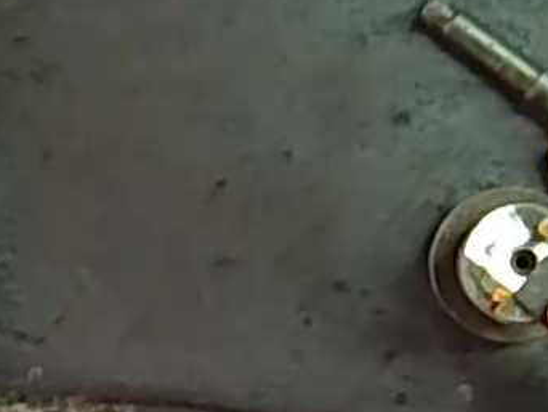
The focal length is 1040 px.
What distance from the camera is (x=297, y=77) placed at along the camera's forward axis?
527mm

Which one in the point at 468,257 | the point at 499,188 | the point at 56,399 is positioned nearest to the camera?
the point at 468,257

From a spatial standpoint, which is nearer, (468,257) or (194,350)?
(468,257)

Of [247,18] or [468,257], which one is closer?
[468,257]

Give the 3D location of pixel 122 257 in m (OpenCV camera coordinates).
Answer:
(-0.079, 0.027, 0.540)

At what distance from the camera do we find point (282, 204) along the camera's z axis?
0.531 meters

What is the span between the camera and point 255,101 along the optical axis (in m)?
0.531

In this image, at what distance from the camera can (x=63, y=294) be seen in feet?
1.762

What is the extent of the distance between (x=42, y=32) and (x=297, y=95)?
0.138 metres

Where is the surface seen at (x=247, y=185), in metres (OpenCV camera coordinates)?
(-0.014, -0.011, 0.534)

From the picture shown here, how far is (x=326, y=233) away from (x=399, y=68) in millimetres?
91

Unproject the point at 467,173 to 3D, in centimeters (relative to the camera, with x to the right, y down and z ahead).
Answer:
(9.7, -1.6, 52.0)

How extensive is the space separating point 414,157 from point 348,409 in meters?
0.132

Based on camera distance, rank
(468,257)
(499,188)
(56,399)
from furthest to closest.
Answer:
(56,399), (499,188), (468,257)

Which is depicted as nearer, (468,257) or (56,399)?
(468,257)

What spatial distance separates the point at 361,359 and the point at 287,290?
51mm

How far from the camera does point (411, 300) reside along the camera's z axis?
516mm

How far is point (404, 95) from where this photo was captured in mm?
525

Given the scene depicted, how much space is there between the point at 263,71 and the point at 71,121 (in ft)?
0.342

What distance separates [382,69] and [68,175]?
17.1 cm

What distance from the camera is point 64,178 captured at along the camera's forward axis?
54.0 centimetres

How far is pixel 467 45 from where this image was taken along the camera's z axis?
0.507 meters

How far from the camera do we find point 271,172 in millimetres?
531
